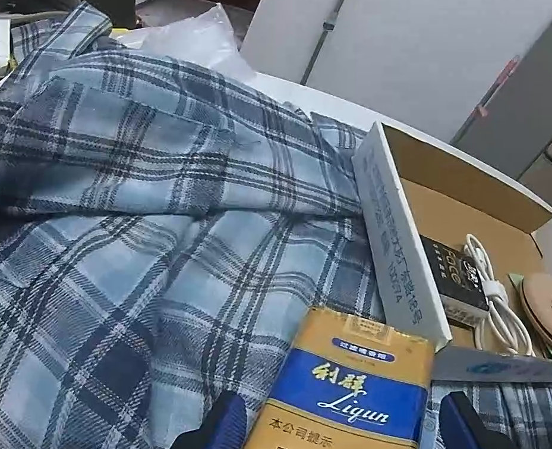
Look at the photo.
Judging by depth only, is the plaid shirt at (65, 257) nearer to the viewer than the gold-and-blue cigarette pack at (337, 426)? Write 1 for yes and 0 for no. 0
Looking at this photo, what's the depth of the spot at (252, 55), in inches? Approximately 50.1 inches.
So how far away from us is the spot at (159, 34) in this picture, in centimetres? Its depth is about 23.4 centimetres.
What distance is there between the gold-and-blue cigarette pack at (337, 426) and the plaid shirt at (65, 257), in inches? Close to 4.9 inches.
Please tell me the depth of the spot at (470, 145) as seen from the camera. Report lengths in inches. It's roughly 51.6 inches from the lens.
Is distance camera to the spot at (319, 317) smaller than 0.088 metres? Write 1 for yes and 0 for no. 0
